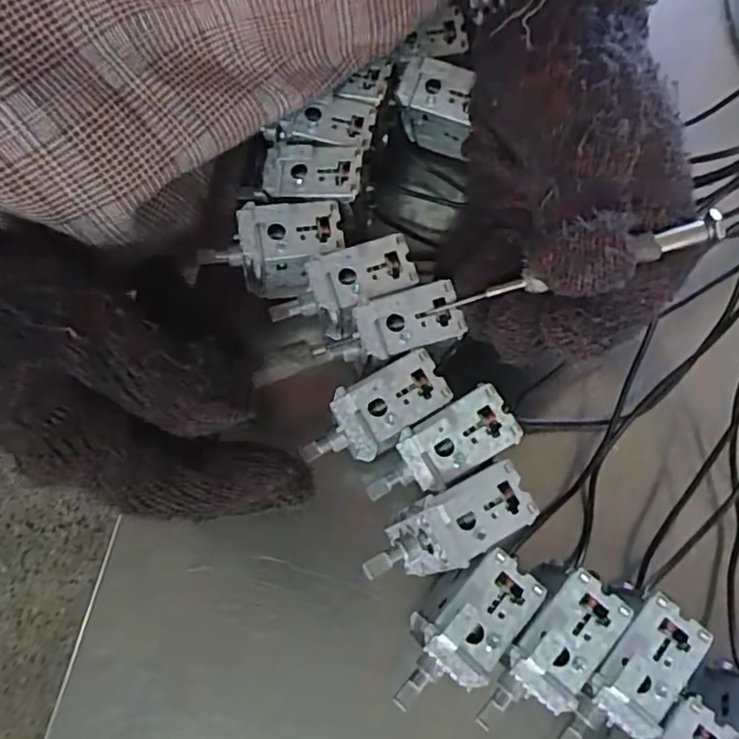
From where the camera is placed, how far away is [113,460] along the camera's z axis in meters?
0.193

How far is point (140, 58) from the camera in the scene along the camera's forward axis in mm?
202

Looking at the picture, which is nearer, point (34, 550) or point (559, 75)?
point (559, 75)

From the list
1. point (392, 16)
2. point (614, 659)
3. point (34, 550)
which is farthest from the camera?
point (34, 550)

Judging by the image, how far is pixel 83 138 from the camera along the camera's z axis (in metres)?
0.189

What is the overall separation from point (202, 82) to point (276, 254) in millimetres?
62

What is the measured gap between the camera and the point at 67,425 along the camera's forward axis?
19.0 cm

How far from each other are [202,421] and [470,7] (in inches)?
8.30

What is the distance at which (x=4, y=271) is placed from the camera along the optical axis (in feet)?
0.639

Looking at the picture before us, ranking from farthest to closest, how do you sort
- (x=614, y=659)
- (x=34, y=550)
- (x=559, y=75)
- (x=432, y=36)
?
(x=34, y=550) → (x=432, y=36) → (x=559, y=75) → (x=614, y=659)

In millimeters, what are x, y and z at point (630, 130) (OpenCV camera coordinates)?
(85, -78, 206)

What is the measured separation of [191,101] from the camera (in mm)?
210

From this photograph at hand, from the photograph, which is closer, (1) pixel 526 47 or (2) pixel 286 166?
(1) pixel 526 47

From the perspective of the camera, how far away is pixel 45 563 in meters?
1.136

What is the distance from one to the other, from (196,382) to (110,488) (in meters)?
0.042

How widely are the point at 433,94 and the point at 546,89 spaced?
0.065 meters

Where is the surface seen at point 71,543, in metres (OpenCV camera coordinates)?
(-0.541, 0.315, 1.150)

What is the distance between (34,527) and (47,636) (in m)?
0.190

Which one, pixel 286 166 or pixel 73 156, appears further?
pixel 286 166

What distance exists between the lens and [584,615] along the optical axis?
0.192 metres

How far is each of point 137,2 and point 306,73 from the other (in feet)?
0.223

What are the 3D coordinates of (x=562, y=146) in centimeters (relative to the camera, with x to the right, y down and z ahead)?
(6.4, -7.4, 21.1)

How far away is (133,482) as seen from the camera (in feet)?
0.641
